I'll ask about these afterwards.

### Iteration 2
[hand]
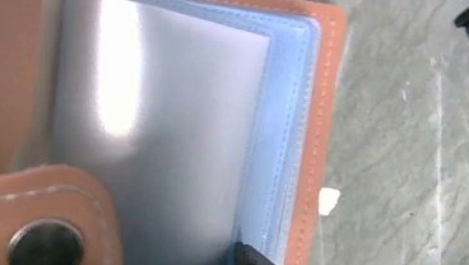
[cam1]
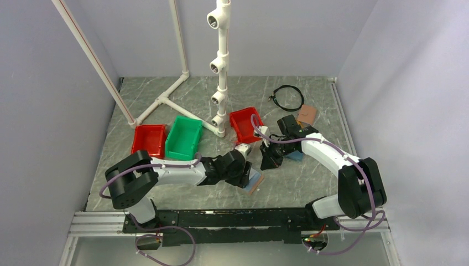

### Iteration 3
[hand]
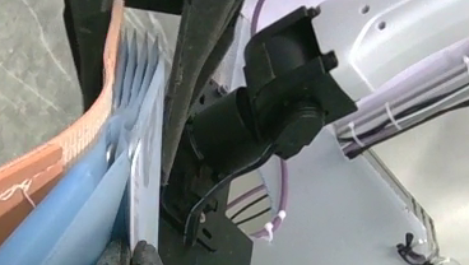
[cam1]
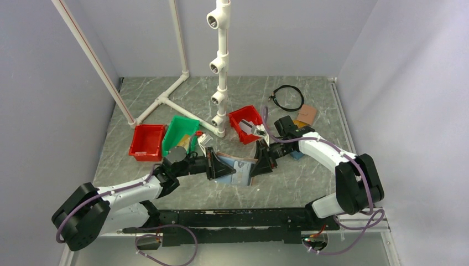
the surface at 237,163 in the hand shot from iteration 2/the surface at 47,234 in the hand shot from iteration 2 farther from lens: surface at 237,163 in the hand shot from iteration 2
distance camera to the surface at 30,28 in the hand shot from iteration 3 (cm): 40.8
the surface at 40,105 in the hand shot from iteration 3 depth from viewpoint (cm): 37.7
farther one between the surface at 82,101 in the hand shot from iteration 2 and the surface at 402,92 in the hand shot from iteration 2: surface at 402,92 in the hand shot from iteration 2
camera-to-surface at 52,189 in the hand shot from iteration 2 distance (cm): 6.7
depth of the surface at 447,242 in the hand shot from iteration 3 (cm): 121.8
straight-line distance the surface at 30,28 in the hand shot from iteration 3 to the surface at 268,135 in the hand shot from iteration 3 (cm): 20.0
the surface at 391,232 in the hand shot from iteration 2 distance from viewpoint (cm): 20.5
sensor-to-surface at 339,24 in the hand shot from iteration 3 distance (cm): 40.9
